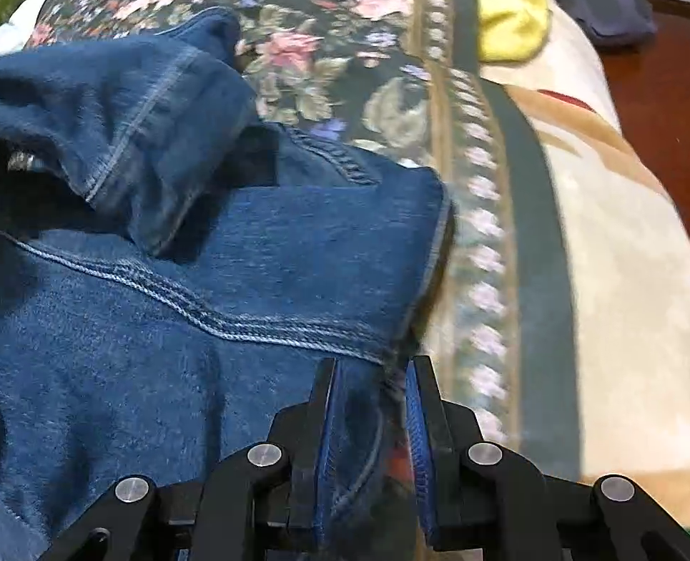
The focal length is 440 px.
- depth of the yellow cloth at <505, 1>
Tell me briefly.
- Estimated at 338 millimetres.
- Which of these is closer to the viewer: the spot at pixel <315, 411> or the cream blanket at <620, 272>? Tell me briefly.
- The spot at pixel <315, 411>, it seems.
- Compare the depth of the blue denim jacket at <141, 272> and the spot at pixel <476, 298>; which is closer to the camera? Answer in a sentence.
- The blue denim jacket at <141, 272> sits closer.
